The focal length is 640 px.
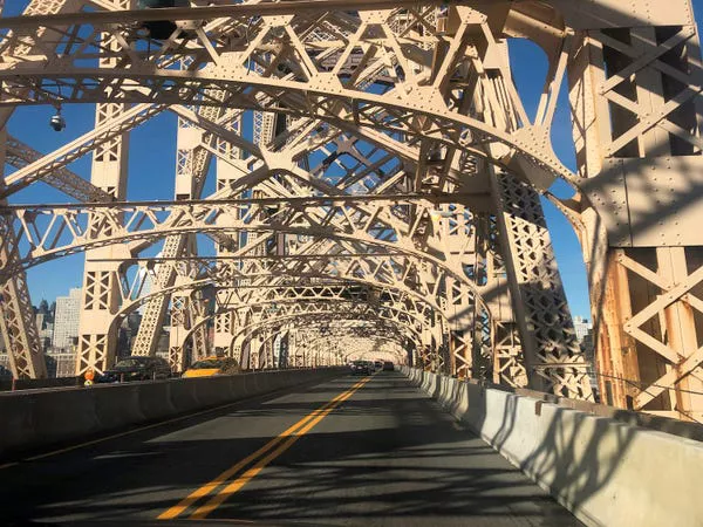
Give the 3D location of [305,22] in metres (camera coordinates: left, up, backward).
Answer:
(0.92, 4.78, -12.73)

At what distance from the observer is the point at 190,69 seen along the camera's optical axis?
1224 cm

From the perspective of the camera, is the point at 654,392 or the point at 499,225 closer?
the point at 654,392

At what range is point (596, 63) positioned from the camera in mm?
9531

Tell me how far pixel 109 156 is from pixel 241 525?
31.0m

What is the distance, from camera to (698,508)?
3.89 metres

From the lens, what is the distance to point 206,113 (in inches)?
1282

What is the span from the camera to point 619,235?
8.79m

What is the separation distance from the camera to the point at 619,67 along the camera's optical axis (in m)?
10.2

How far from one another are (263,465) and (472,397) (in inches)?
281

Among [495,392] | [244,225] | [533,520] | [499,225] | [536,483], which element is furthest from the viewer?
[244,225]

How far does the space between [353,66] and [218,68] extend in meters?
21.3

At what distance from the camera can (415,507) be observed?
640 centimetres

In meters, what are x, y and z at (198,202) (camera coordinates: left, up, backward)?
(5.29, 2.13, -22.19)

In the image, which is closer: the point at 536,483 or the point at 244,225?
the point at 536,483

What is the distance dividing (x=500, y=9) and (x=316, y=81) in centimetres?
328

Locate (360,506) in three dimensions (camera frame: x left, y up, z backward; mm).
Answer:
(-89, -2451, -6465)

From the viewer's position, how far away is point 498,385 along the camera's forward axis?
15.5 meters

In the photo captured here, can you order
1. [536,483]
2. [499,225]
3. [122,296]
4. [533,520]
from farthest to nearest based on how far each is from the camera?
1. [122,296]
2. [499,225]
3. [536,483]
4. [533,520]

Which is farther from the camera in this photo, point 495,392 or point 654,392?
point 495,392

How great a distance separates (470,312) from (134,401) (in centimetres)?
1746

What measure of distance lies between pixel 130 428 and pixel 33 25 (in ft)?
29.5

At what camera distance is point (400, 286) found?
33.6 metres
